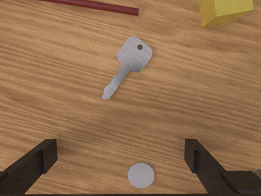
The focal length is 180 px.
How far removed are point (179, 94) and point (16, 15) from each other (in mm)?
137

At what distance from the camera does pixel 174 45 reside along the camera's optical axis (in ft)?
0.437

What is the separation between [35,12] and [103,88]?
7.6 centimetres

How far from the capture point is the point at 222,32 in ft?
0.430

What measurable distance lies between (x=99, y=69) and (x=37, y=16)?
0.197 ft

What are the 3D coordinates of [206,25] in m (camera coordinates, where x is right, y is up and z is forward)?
(0.056, 0.053, 0.128)

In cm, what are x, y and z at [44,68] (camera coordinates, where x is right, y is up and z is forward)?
(-6.7, 2.3, 13.8)

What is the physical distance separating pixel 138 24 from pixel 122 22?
0.012 meters

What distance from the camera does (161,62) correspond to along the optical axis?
13.5 cm

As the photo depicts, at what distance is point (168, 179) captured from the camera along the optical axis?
14.5 centimetres

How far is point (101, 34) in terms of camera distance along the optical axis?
13.4 cm

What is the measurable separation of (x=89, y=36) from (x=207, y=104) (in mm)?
106

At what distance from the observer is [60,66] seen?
0.137 metres

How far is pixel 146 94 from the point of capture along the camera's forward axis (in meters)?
0.138

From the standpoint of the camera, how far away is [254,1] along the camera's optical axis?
0.128 meters

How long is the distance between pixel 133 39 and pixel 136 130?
0.230 feet

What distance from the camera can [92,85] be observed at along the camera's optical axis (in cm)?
13.8

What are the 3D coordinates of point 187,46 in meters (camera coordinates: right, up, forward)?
(0.043, 0.039, 0.133)
